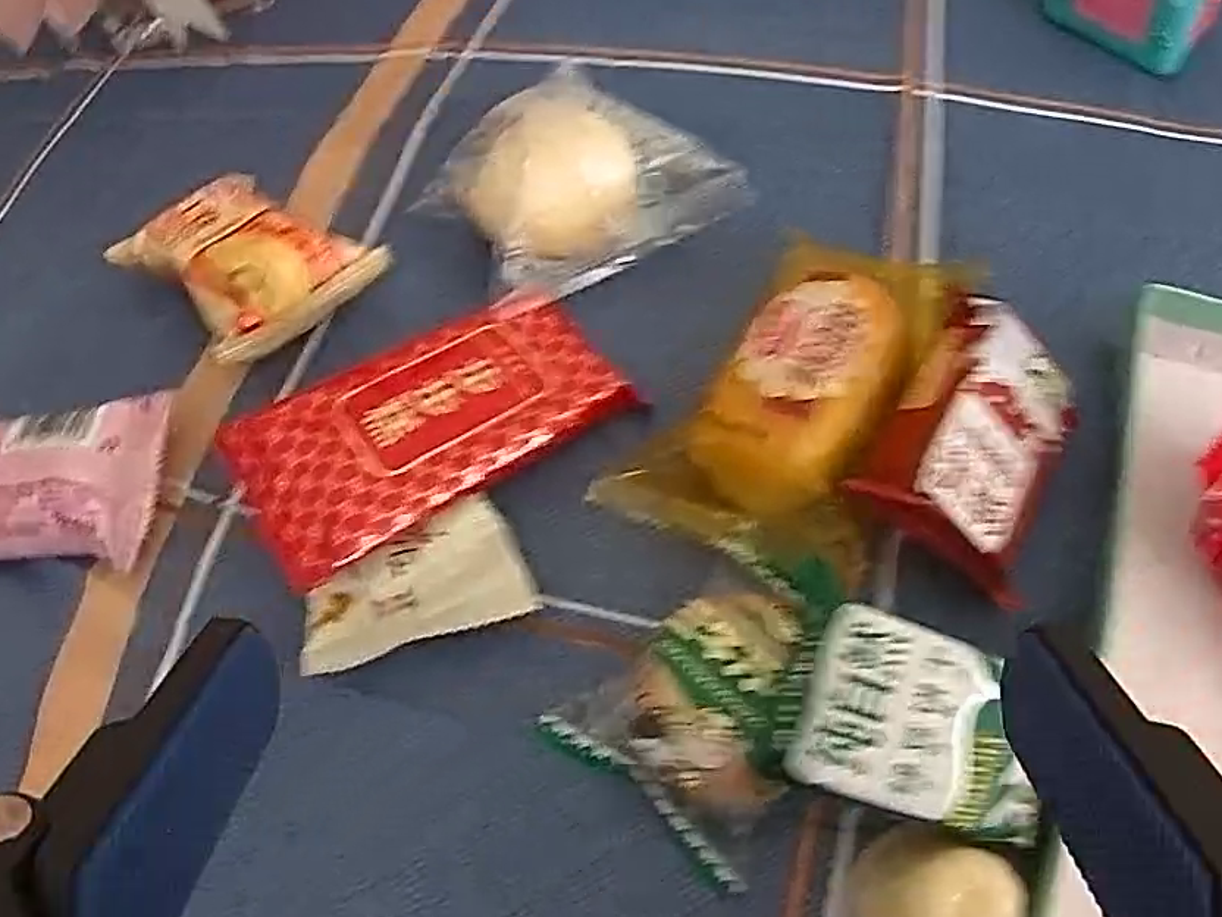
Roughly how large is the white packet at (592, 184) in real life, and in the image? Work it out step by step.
Real span ≈ 7.2 cm
Edge pixels: (501, 284), (653, 118)
Span in pixels = √((653 - 501)² + (284 - 118)²) = 225 px
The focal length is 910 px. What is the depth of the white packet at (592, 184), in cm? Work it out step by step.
Depth = focal length × real span / span in pixels = 910 × 7.2 / 225 = 29.1 cm
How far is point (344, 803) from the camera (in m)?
0.214
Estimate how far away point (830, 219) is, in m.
0.305
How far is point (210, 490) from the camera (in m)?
0.273
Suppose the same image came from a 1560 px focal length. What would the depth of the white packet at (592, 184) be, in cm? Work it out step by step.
Depth = focal length × real span / span in pixels = 1560 × 7.2 / 225 = 49.9 cm
